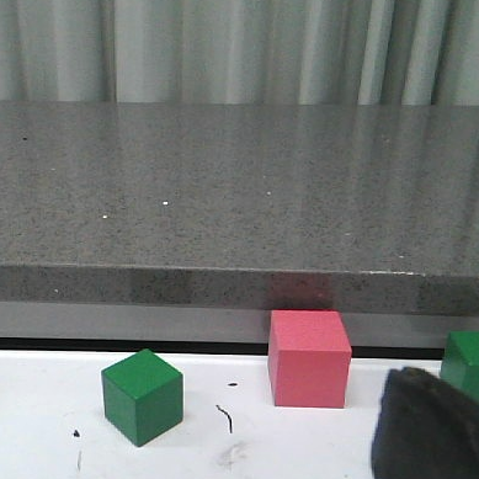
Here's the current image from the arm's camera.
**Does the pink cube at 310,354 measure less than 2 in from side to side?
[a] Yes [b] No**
[b]

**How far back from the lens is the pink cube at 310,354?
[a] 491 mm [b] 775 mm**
[a]

